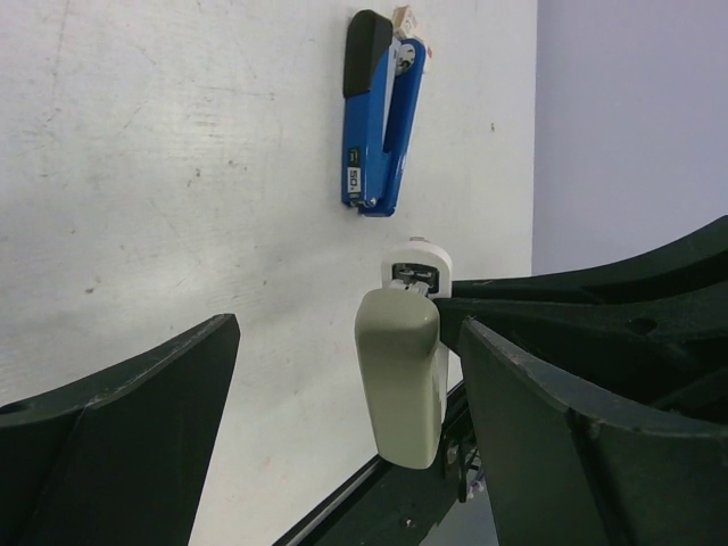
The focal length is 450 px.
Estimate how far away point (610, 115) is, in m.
0.690
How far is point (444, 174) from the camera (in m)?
0.486
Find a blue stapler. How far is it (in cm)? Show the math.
Position in the image: (382, 65)
Opposite edges: (344, 110), (413, 118)
Size in pixels = sqrt((413 - 344)^2 + (118 - 110)^2) = 69 px
Actual size ≈ 5.7 cm
Depth = focal length * actual size / size in pixels = 450 * 5.7 / 69 = 37.2 cm
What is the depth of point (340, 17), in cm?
33.3
